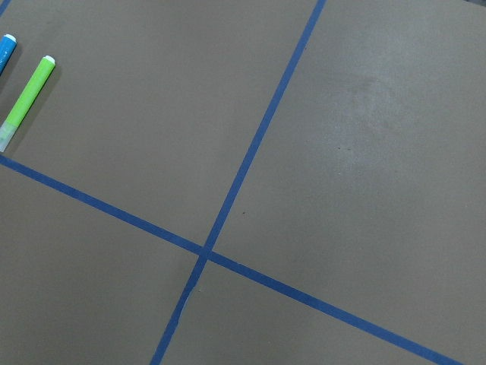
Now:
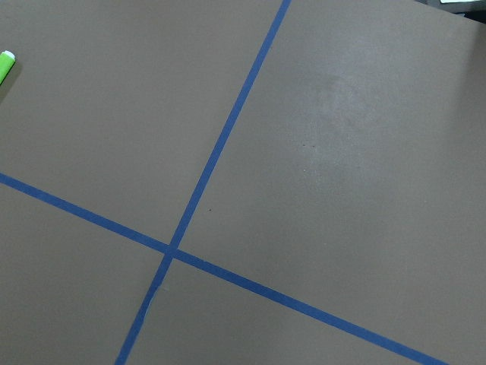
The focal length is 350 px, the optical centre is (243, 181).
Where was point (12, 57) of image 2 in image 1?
[52, 61]
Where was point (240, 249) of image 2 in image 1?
[274, 252]
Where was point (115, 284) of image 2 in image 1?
[151, 283]
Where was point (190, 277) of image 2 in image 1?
[224, 279]
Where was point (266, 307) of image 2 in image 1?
[299, 311]
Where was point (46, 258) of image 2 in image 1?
[86, 257]
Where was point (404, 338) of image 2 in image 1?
[442, 348]
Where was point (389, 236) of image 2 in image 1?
[427, 242]
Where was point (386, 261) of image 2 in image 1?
[424, 268]
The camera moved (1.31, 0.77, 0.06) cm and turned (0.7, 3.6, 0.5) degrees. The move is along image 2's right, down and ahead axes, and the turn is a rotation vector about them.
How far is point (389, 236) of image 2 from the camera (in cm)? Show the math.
Match in image 1: (427, 242)
Lens distortion: small
Without the rotation = (427, 242) rotated by (-0.7, -3.6, -0.5) degrees = (401, 243)
Disparity in x = 401 - 389 = 12 px
Pixels from centre = 401 - 243 = 158 px
Depth = (focal length × move right - pixels from centre × move ahead) / disparity = (350 × 1.31 - 158 × 0.06) / 12 = (458.5 - 9.48) / 12 = 449.02 / 12 = 37.4 cm
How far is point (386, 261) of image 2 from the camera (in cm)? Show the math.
Match in image 1: (424, 268)
Lens distortion: small
Without the rotation = (424, 268) rotated by (-0.7, -3.6, -0.5) degrees = (398, 268)
Disparity in x = 398 - 386 = 12 px
Pixels from centre = 398 - 243 = 155 px
Depth = (focal length × move right - pixels from centre × move ahead) / disparity = (350 × 1.31 - 155 × 0.06) / 12 = (458.5 - 9.3) / 12 = 449.2 / 12 = 37.4 cm
